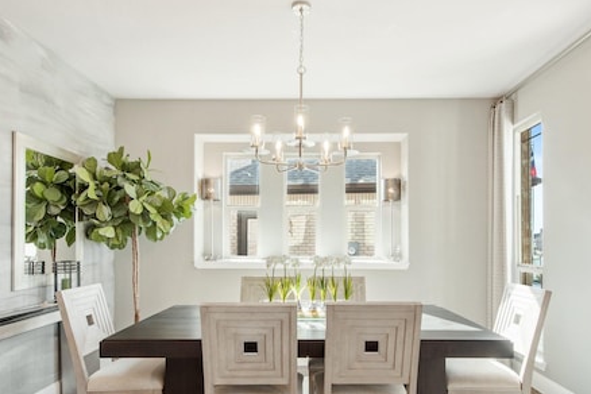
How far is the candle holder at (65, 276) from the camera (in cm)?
369.3
